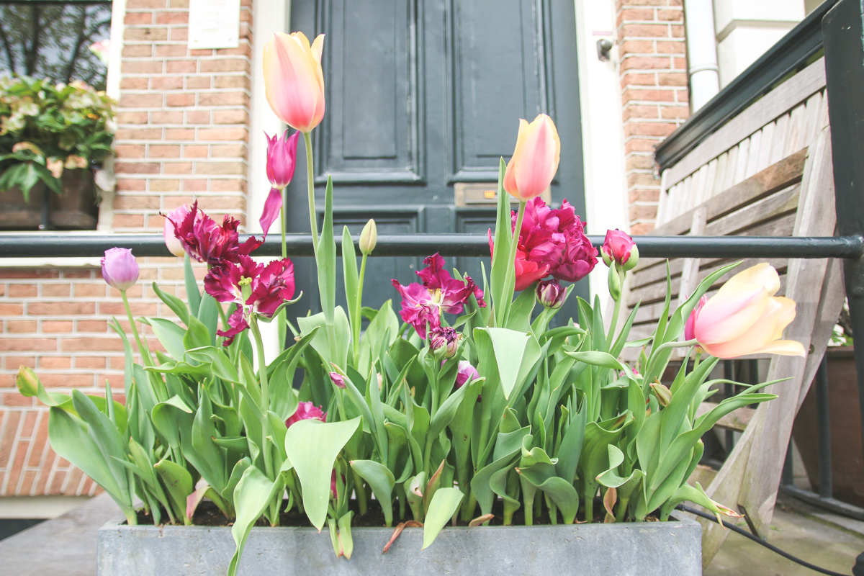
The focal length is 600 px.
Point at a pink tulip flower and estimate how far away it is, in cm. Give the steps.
Location: (746, 317)
Opposite edges: (693, 334), (794, 302)
Size in the image = sqrt((794 - 693)**2 + (334 - 302)**2) = 106 px
True size ~ 9.7 cm
Depth = focal length * true size / size in the image = 600 * 9.7 / 106 = 54.9 cm
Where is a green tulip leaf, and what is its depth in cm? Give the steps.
Location: (317, 460)
Opposite edges: (312, 524), (321, 423)
Size in the image = sqrt((321 - 312)**2 + (524 - 423)**2) = 101 px
True size ~ 8.9 cm
Depth = focal length * true size / size in the image = 600 * 8.9 / 101 = 52.9 cm
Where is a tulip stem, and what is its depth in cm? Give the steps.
Location: (263, 394)
Opposite edges: (252, 315), (269, 477)
Size in the image = sqrt((269 - 252)**2 + (477 - 315)**2) = 163 px
True size ~ 16.3 cm
Depth = focal length * true size / size in the image = 600 * 16.3 / 163 = 60.0 cm
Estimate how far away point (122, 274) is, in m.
0.674
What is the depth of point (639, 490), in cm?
62.4
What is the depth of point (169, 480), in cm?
61.5
